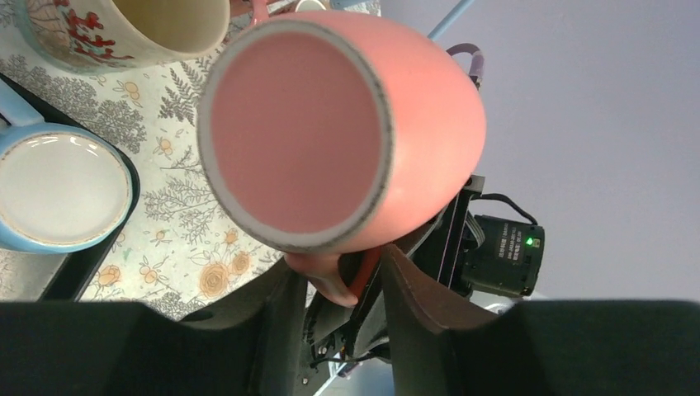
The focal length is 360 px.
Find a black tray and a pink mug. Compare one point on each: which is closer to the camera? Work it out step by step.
Black tray: at (81, 263), depth ≈ 29.1 cm
Pink mug: at (341, 125), depth ≈ 8.4 cm
Depths: 8.4 < 29.1
Closer: pink mug
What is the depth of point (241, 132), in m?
0.091
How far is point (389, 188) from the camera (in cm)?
8.6
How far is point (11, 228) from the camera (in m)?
0.198
